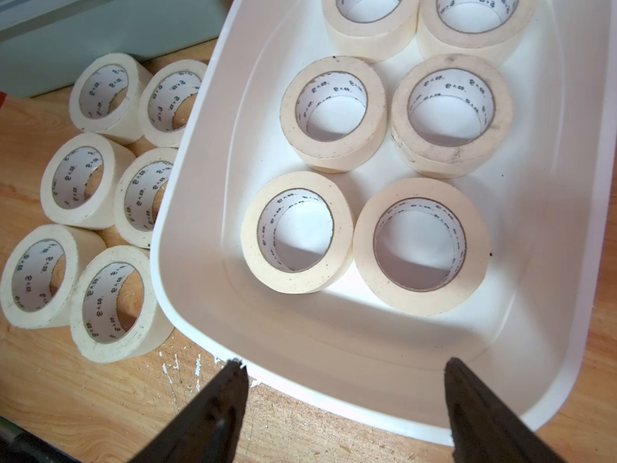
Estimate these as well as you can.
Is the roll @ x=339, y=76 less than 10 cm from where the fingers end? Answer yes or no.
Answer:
no
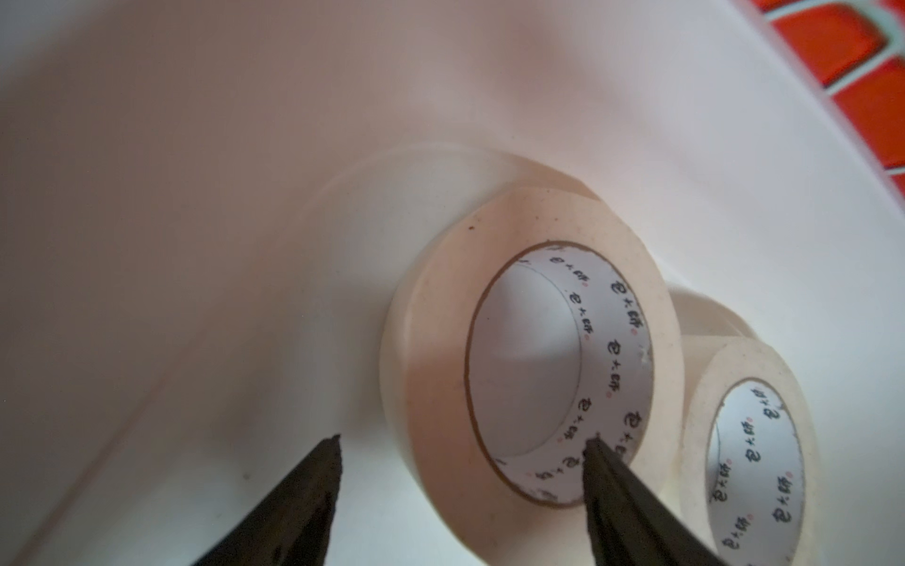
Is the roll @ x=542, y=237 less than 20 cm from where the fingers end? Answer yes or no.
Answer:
yes
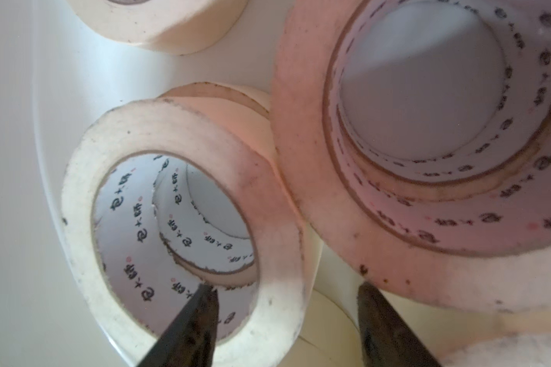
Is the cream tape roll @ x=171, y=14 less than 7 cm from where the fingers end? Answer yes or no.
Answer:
no
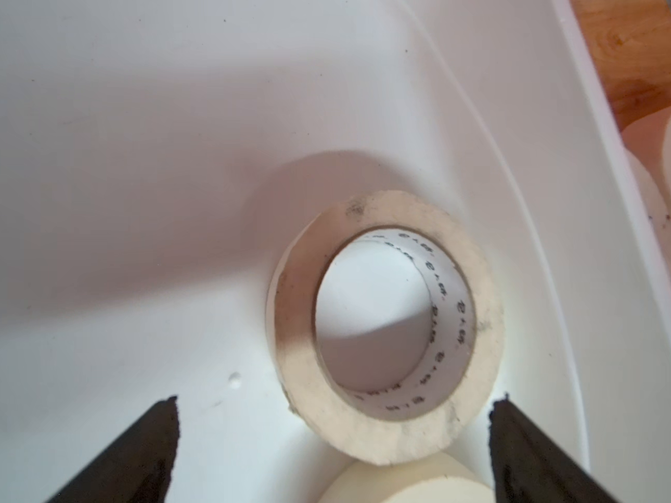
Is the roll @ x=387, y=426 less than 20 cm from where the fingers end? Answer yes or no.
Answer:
yes
